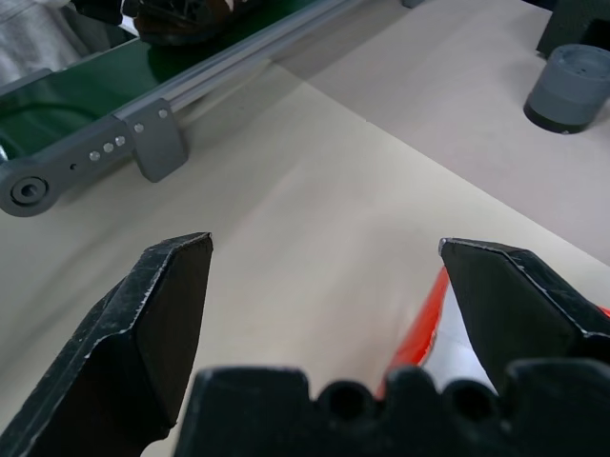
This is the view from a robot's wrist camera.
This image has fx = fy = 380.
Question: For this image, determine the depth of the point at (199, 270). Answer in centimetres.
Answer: 9.1 cm

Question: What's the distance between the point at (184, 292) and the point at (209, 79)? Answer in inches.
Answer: 9.7 in

